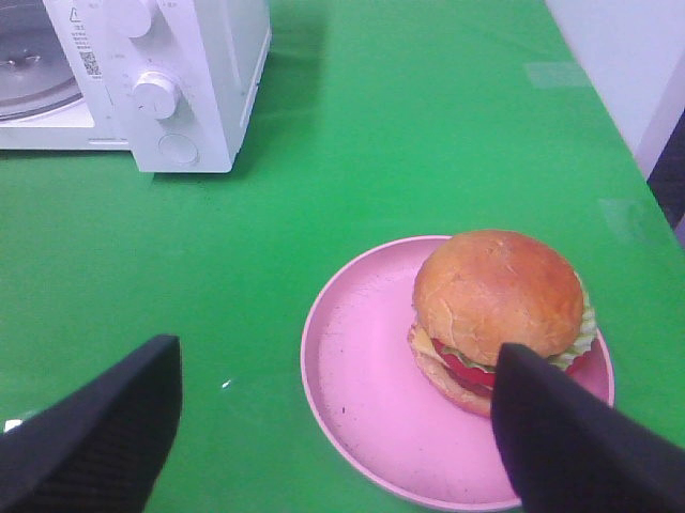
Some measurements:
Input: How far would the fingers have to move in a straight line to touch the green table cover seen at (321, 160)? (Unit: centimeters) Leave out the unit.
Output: 44.8
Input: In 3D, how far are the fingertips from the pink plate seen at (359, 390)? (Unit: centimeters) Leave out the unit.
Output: 26.5
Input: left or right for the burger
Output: right
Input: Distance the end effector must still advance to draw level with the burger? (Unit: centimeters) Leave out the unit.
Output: 17.8
